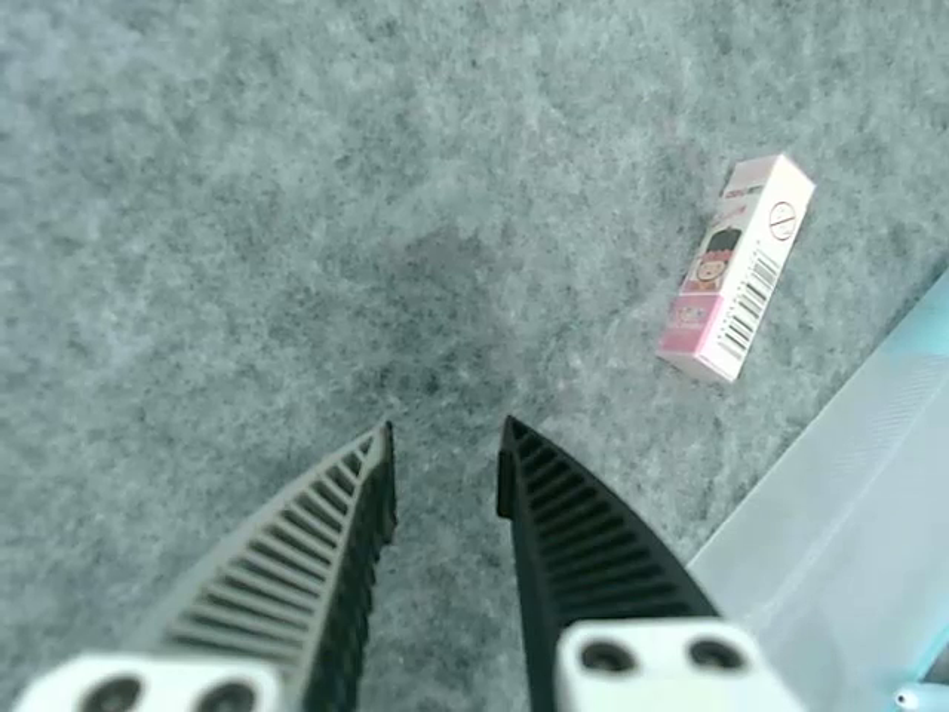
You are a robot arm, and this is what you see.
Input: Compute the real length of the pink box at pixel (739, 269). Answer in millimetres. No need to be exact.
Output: 72 millimetres
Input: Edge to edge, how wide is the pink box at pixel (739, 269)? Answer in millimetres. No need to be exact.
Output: 25 millimetres
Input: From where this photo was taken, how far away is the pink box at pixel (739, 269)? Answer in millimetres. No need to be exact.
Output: 199 millimetres
